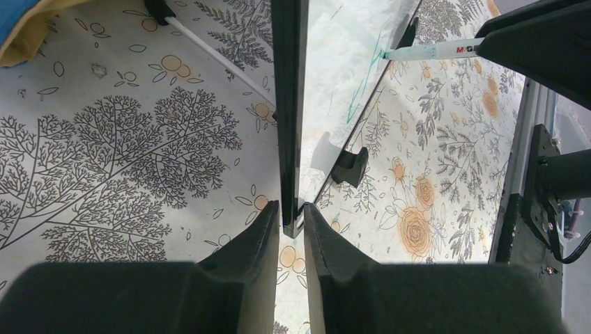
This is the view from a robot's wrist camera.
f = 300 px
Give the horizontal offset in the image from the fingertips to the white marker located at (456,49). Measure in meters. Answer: Roughly 0.094 meters to the right.
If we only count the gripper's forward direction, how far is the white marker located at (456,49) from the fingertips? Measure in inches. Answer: About 3.2 inches, forward only.
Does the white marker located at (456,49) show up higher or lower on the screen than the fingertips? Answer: The white marker located at (456,49) is higher in the picture.
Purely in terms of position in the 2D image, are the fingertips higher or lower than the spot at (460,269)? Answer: In the 2D image, the fingertips appear higher than the spot at (460,269).
